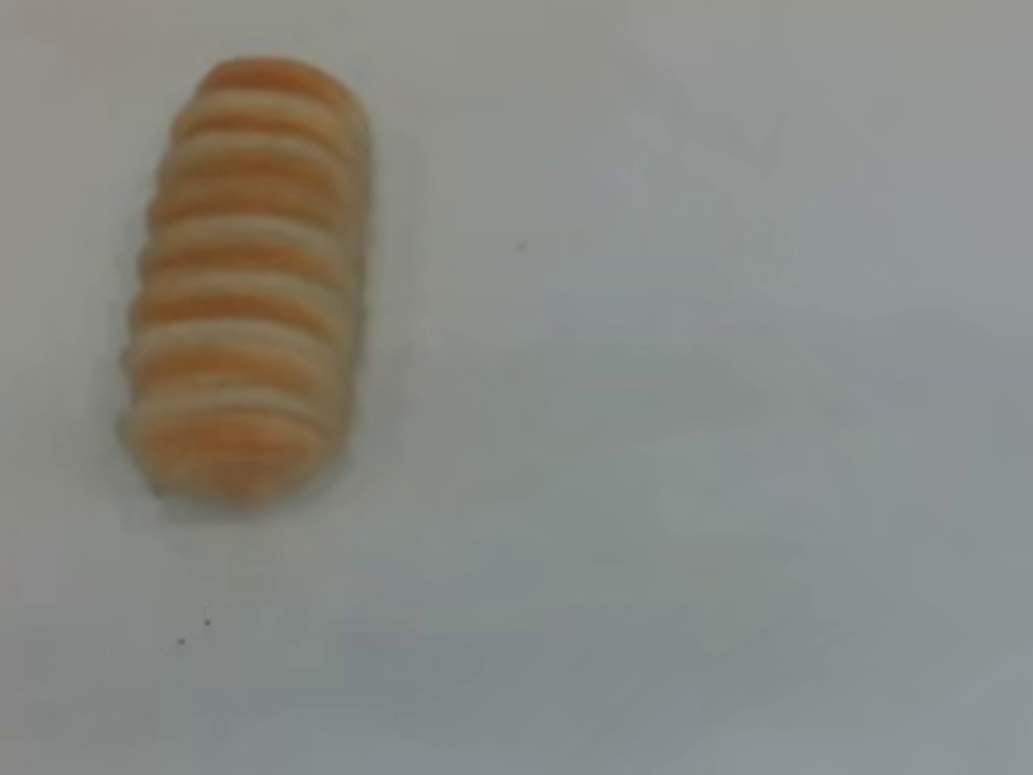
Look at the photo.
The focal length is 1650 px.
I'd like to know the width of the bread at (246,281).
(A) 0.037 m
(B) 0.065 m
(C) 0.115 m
(B) 0.065 m
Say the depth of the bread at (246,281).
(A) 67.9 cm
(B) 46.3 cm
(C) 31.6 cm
(B) 46.3 cm
